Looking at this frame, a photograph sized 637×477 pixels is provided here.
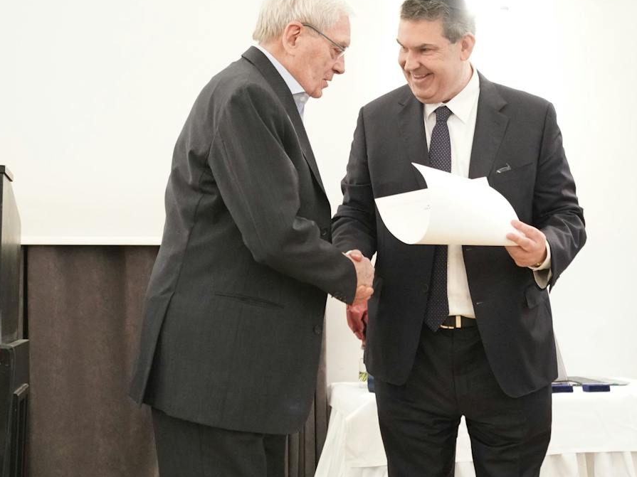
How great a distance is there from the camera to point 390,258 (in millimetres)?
2169

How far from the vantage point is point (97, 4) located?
3.52 metres

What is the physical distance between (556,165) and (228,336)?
34.2 inches

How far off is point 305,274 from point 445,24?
2.24ft

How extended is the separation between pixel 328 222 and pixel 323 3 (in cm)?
50

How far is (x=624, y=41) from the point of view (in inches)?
164

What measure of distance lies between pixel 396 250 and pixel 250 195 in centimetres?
44

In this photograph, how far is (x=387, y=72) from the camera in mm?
3952

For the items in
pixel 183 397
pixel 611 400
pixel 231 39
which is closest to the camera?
pixel 183 397

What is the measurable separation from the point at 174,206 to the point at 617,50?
2848 millimetres

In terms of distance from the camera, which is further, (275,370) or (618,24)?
(618,24)

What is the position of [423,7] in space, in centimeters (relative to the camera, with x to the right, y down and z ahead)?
(25, -54, 213)

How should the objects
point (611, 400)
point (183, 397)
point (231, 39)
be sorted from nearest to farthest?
point (183, 397)
point (611, 400)
point (231, 39)

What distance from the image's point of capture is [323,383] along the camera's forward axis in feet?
11.2

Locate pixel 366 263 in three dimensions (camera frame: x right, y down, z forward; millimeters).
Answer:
(107, 56, 2071)

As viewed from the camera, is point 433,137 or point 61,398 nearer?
point 433,137

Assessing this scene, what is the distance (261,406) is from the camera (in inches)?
76.4

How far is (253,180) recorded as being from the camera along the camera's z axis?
6.16 feet

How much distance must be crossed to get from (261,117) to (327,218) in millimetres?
312

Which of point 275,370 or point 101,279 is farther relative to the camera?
point 101,279

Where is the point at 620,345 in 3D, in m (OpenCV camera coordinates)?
(1.37, 0.49, 4.12)

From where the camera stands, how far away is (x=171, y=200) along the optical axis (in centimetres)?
205

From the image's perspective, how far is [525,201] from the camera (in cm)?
212
